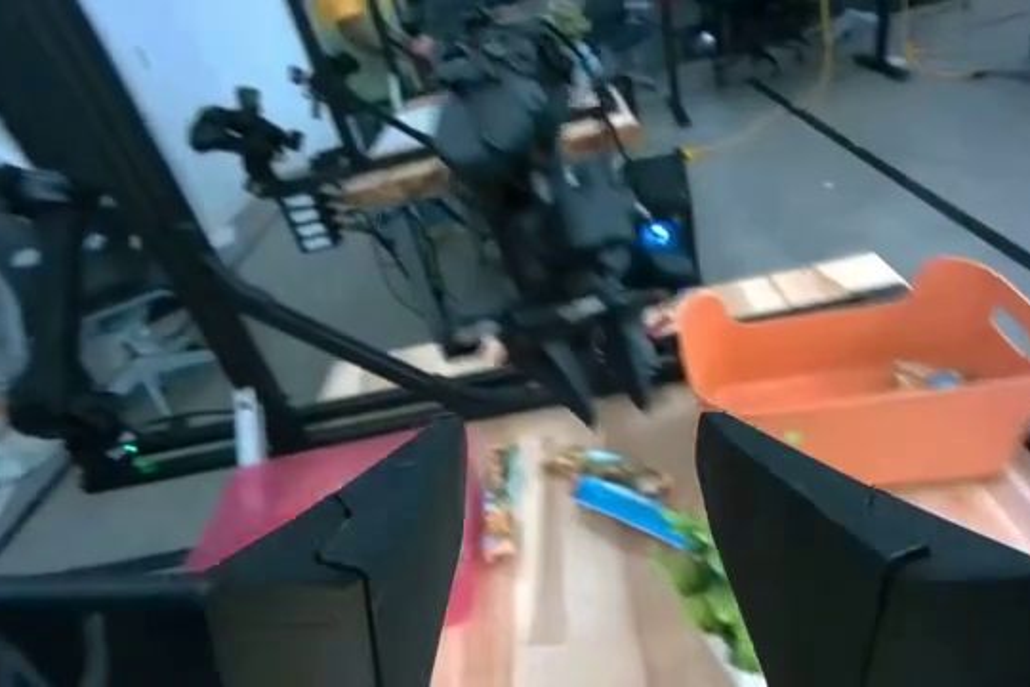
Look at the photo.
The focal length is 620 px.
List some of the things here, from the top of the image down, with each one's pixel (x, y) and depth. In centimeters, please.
- colorful snack wrapper: [573, 460], 61.5 cm
- colorful snack wrapper: [502, 487], 59.9 cm
- red plastic bin: [256, 500], 62.6 cm
- green leafy vegetable: [697, 571], 38.0 cm

